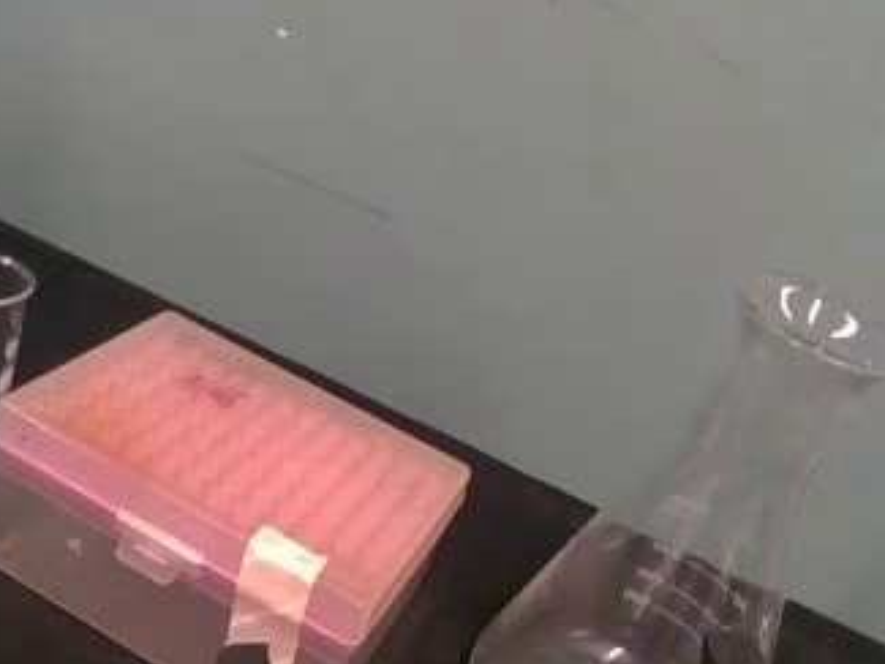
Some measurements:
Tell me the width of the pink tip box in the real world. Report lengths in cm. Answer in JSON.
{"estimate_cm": 12}

